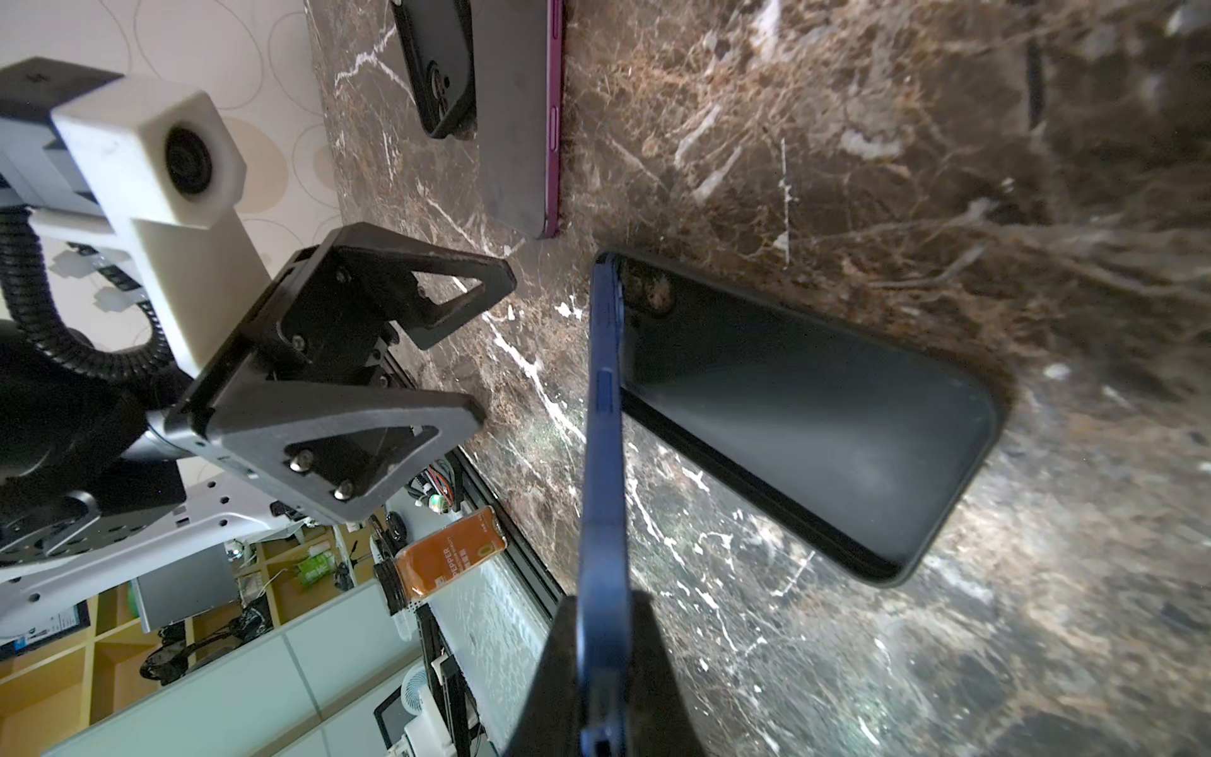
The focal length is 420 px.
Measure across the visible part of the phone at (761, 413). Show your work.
Physical size ≈ 7.4 cm
Endpoints: (720, 480), (823, 316)
Size in the image = √((823 - 720)² + (480 - 316)²) = 194 px
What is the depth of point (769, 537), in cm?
17.2
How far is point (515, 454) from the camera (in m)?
0.340
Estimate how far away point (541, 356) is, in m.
0.271
